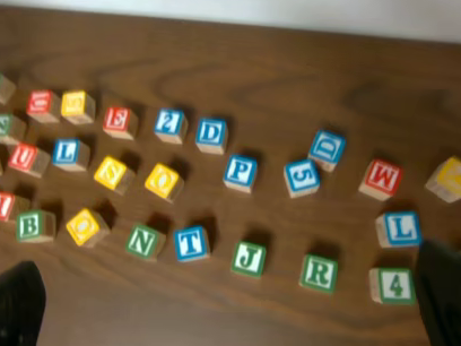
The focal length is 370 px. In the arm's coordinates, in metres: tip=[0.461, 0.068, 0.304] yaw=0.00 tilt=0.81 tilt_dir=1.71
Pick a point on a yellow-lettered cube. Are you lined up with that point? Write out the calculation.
Yellow-lettered cube: pixel (164, 182)
Where the gripper would land if lowered vertically: (258, 289)
Gap right in the picture ≈ -0.098 m
Gap up in the picture ≈ 0.108 m
Picture right, in the arm's axes = (cos(yaw), sin(yaw)) = (cos(0.00), sin(0.00)) = (1.000, 0.000)
Picture up, in the arm's axes = (-sin(yaw), cos(yaw)) = (0.000, 1.000)
Move = gap right · picture right + gap up · picture up = -0.098 · (1.000, 0.000) + 0.108 · (0.000, 1.000) = (-0.098, 0.108) m
Target = tip + move = (0.461, 0.068) + (-0.098, 0.108) = (0.363, 0.176) m
Length of the move = √((-0.098)² + 0.108²) = 0.146 m
Lined up (within 0.02 m)? 0.146 ≥ 0.02, so no
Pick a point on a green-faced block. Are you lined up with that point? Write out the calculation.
Green-faced block: pixel (249, 259)
Where the gripper would land if lowered vertically: (258, 289)
Gap right in the picture ≈ -0.007 m
Gap up in the picture ≈ 0.027 m
Picture right, in the arm's axes = (cos(yaw), sin(yaw)) = (cos(0.00), sin(0.00)) = (1.000, 0.000)
Picture up, in the arm's axes = (-sin(yaw), cos(yaw)) = (0.000, 1.000)
Move = gap right · picture right + gap up · picture up = -0.007 · (1.000, 0.000) + 0.027 · (0.000, 1.000) = (-0.007, 0.027) m
Target = tip + move = (0.461, 0.068) + (-0.007, 0.027) = (0.454, 0.095) m
Length of the move = √((-0.007)² + 0.027²) = 0.028 m
Lined up (within 0.02 m)? 0.028 ≥ 0.02, so no
